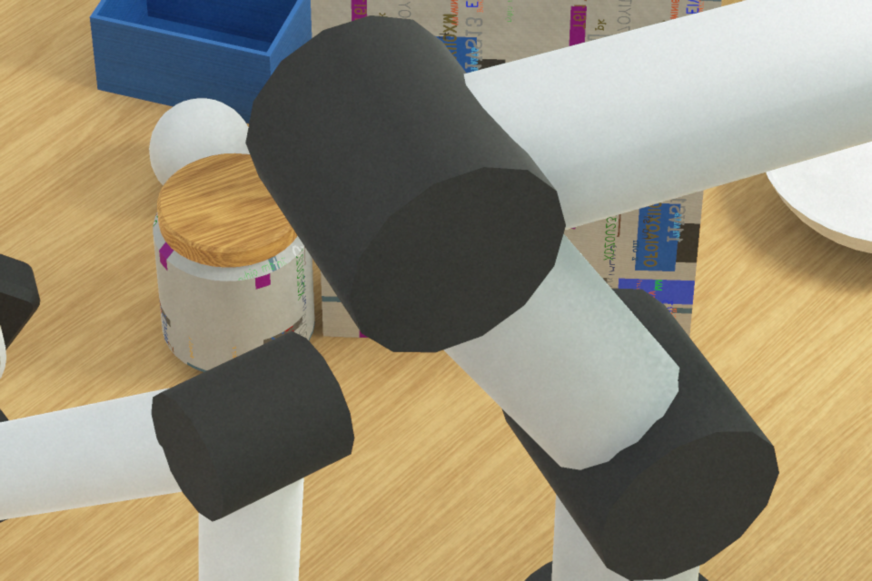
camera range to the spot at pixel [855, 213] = 1.66 m.
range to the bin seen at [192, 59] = 1.70 m.
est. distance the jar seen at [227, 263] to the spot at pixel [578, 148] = 0.44 m.
